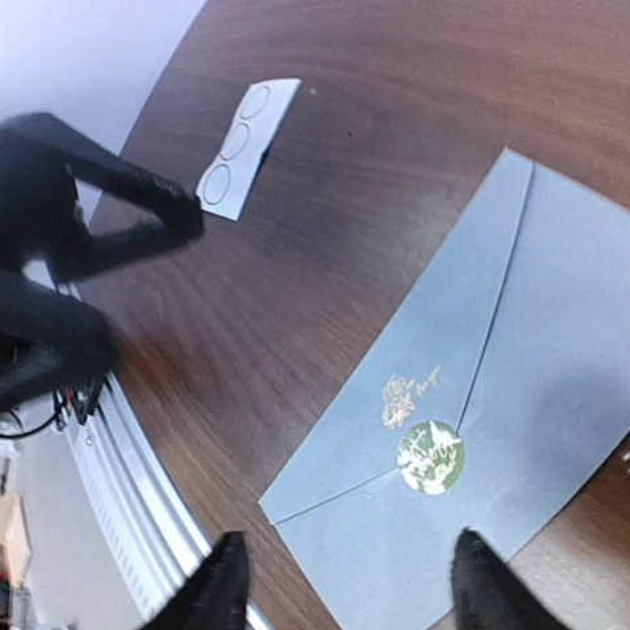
From the fingertips, the distance to the white sticker strip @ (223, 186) comes to 0.288 metres.
The off-center distance of the small round sticker from the gripper centerline is 0.033 metres right.
Moving straight along its axis, the tool tip reaches the level of the small round sticker after 0.076 metres.
